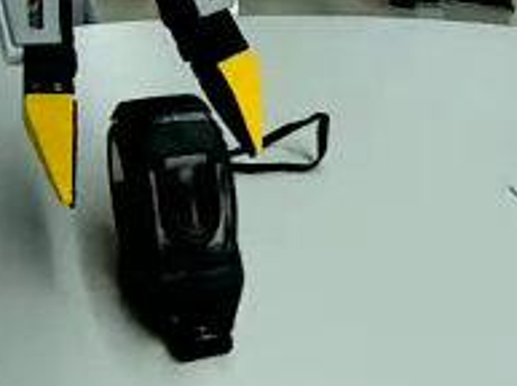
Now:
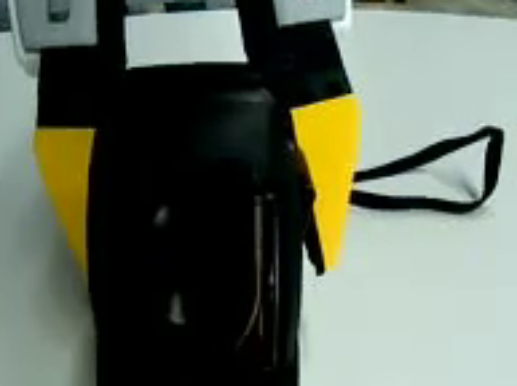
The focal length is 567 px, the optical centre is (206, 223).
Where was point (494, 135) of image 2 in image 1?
[322, 118]
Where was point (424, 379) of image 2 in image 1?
[293, 267]
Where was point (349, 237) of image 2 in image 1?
hidden
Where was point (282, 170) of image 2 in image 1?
[213, 149]
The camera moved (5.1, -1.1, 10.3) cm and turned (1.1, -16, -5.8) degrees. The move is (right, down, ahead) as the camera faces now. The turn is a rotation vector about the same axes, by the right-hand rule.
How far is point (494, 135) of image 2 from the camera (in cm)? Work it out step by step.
Match in image 1: (322, 118)
Lens distortion: too large to triangulate
Estimated depth ≈ 22.2 cm
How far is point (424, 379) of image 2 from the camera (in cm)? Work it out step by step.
Match in image 1: (293, 267)
Lens distortion: too large to triangulate
Estimated depth ≈ 15.4 cm
